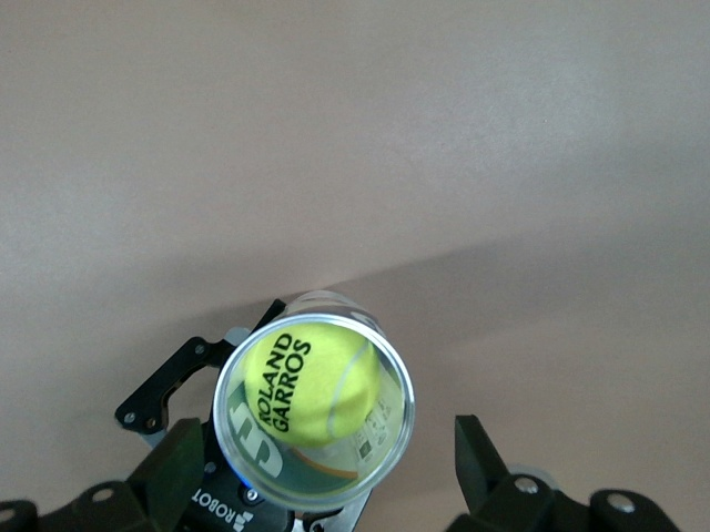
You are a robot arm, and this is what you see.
The tennis ball at (x=312, y=374) — how wide is it in reality?

5.7 centimeters

What's the actual width across the tall can at (x=304, y=479)?

8.3 centimeters

how far apart the tall can at (x=304, y=479) and the tennis ball at (x=312, y=374)

4.6 centimeters

